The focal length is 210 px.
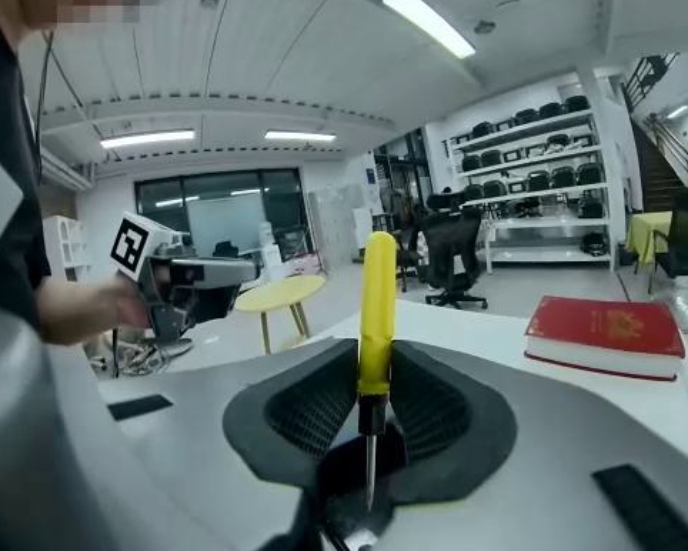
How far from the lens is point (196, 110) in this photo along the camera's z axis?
1.908 meters

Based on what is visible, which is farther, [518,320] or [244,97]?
[244,97]

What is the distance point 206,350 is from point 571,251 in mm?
4731

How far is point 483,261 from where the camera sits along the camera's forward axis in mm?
2872

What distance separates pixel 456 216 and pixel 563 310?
54.74 inches

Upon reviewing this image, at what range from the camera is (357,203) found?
536.9cm

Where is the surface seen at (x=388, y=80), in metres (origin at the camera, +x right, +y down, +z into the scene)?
(0.547, -2.655, 2.190)

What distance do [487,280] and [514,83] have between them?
9.478 ft

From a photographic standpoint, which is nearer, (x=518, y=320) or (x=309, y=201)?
(x=518, y=320)

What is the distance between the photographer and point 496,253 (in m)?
2.839

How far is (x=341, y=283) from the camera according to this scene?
12.739ft

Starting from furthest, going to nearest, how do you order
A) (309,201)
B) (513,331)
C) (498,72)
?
(309,201) > (498,72) > (513,331)

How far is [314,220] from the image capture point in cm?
504.1

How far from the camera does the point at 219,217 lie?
444.6 cm

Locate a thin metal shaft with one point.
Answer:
(370, 457)

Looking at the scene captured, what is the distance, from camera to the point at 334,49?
1.530 meters

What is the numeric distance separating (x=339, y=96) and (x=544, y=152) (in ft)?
9.587

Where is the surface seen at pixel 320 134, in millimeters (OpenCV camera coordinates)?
(-459, -2337, 3177)
